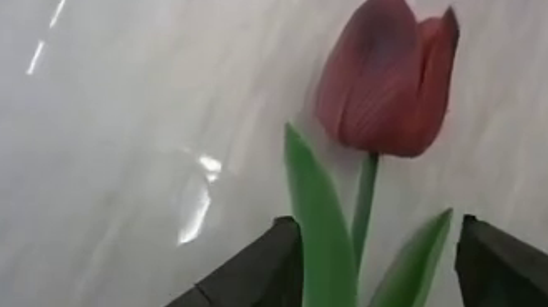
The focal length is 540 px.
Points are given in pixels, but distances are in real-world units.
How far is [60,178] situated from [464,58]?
137 mm

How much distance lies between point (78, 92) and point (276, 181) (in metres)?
0.060

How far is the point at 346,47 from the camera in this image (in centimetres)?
14.7

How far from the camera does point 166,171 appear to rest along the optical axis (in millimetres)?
155

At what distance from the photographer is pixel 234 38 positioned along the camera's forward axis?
166 millimetres

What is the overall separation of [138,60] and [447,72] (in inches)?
3.40

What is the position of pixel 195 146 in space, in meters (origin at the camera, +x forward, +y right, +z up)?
(0.158, -0.022, 0.002)

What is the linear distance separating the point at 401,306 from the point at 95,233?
91 mm

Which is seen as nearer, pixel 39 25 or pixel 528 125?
pixel 39 25

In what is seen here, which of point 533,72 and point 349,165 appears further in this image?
point 533,72

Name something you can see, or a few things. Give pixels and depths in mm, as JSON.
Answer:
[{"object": "red tulip", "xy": [389, 72], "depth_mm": 137}]

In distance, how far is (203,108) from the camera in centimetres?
16.0

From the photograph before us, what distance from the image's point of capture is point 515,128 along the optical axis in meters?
0.190

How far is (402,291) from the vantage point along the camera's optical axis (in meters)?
0.165

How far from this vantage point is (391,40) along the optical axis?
0.454 ft

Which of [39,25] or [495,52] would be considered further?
[495,52]

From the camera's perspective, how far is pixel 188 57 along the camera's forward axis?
161 mm

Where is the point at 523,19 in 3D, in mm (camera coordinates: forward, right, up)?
(199, 97, 52)
